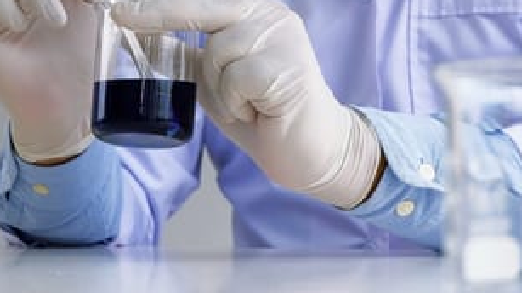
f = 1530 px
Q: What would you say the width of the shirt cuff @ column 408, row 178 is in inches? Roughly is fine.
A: 3 inches
